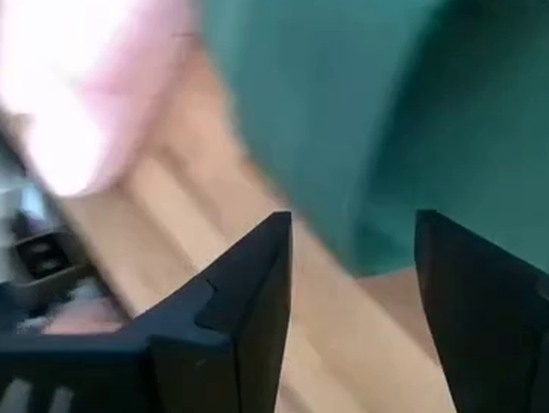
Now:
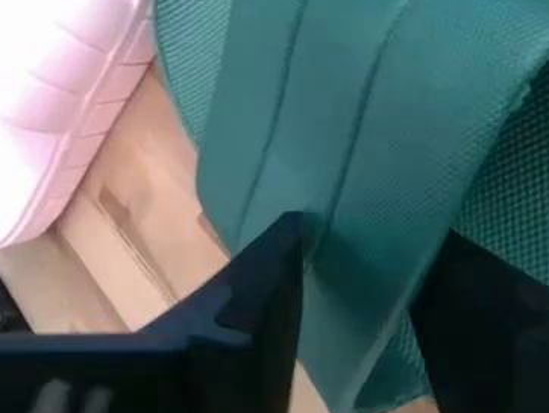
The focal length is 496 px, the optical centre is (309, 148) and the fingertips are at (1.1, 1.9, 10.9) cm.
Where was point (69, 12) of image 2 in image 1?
out of view
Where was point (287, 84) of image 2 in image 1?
[291, 41]
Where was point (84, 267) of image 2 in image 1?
[148, 214]
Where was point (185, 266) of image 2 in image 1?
[235, 205]
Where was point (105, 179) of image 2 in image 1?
[164, 136]
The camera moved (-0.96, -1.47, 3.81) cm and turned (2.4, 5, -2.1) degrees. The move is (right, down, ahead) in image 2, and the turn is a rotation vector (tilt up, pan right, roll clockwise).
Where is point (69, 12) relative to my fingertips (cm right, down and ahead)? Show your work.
In image 1: out of view, so can't triangulate
Depth ≈ 18.0 cm
Right of the camera = (x - centre x) · depth / focal length = (69 - 309) · 18.0 / 496 = -8.7 cm
Down from the camera = (y - centre y) · depth / focal length = (12 - 148) · 18.0 / 496 = -4.9 cm
Offset = (right, down, depth) - fingertips = (-8.7, -4.9, 18.0) - (1.1, 1.9, 10.9) = (-9.8, -6.8, 7.1) cm
Between the fingers? no
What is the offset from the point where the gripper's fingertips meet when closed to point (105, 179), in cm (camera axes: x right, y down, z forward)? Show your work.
In image 1: (164, 136)
Lens distortion: small
Without the rotation = (164, 136) rotated by (-2.4, -5, 2.1) degrees = (116, 150)
Parallax in y = 150 - 179 = -29 px
Pixels from centre = 150 - 148 = 2 px
Depth = (focal length · move down - pixels from centre · move ahead) / parallax = (496 · (-1.47) - 2 · 3.81) / (-29) = (-729.12 - 7.62) / (-29) = -736.74 / (-29) = 25.4 cm
Right of the camera = (x - centre x) · depth / focal length = (105 - 309) · 25.4 / 496 = -10.4 cm
Down from the camera = (y - centre y) · depth / focal length = (179 - 148) · 25.4 / 496 = 1.6 cm
Offset = (right, down, depth) - fingertips = (-10.4, 1.6, 25.4) - (1.1, 1.9, 10.9) = (-11.5, -0.3, 14.5) cm
Between the fingers? no
